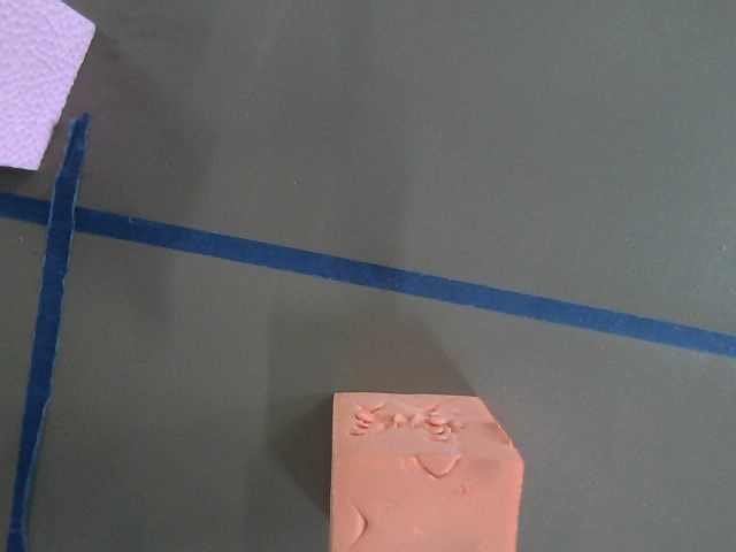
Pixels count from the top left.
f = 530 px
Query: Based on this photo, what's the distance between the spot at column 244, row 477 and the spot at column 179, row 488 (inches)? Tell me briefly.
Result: Estimated: 1.1 inches.
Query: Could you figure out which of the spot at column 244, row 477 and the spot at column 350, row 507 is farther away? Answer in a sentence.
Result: That's the spot at column 244, row 477.
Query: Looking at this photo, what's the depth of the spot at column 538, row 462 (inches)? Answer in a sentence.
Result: The camera is 9.1 inches from the spot at column 538, row 462.
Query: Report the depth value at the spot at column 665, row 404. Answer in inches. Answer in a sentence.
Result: I'd say 9.1 inches.
